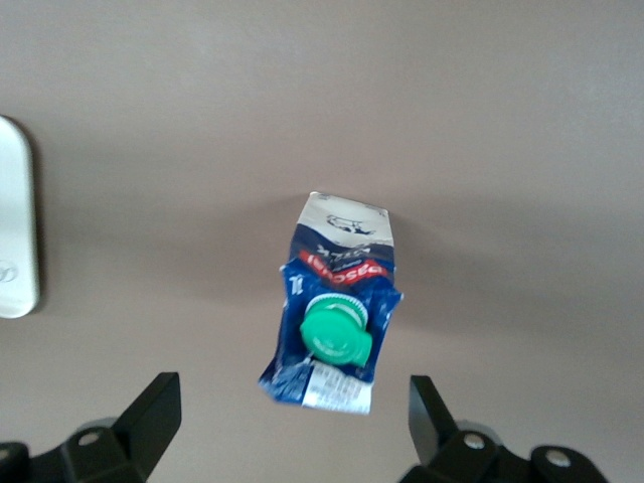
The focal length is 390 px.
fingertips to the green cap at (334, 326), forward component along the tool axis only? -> Roughly 3cm.
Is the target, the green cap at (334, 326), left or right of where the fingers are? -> Right.
